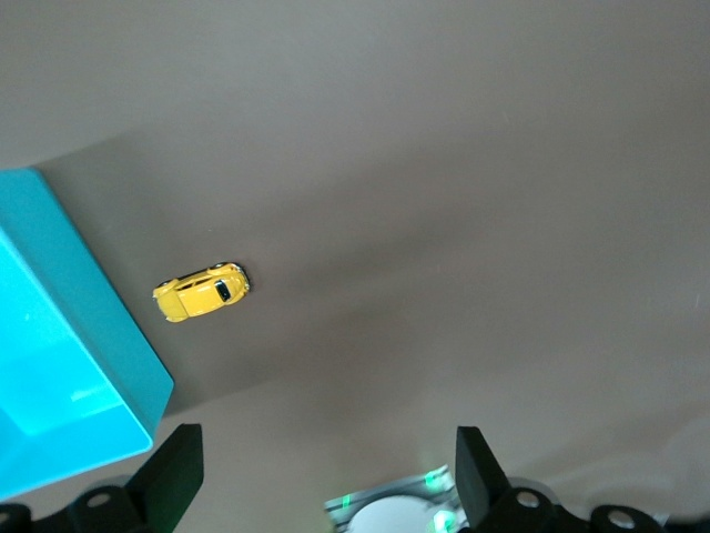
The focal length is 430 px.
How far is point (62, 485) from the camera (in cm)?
61.9
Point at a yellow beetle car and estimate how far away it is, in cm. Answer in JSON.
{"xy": [193, 294], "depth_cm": 47.5}
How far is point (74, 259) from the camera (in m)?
0.444
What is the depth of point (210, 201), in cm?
46.5
